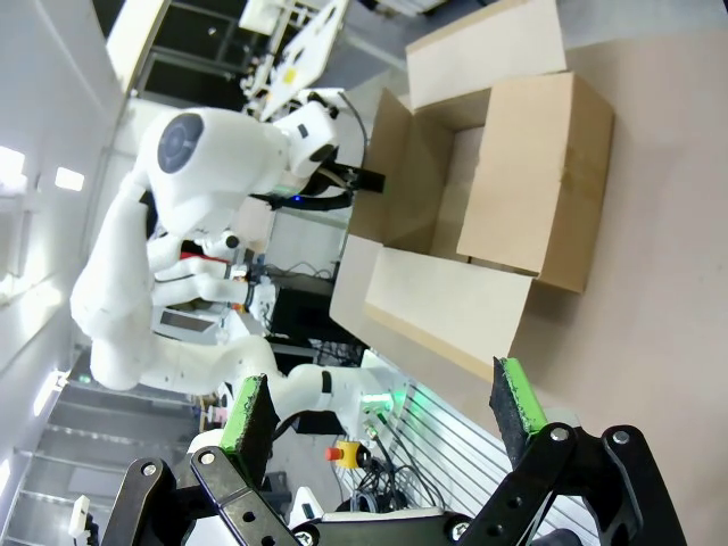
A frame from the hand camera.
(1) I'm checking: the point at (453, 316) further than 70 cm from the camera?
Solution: no
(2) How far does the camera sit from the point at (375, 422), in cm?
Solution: Close to 96.2 cm.
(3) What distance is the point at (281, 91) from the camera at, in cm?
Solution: I'd say 228.4 cm.
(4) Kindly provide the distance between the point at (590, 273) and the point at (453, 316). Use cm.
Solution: Around 18.3 cm, point to point.
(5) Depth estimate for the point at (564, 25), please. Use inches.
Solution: 61.8 in.
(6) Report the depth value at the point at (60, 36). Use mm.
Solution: 2231 mm, roughly.
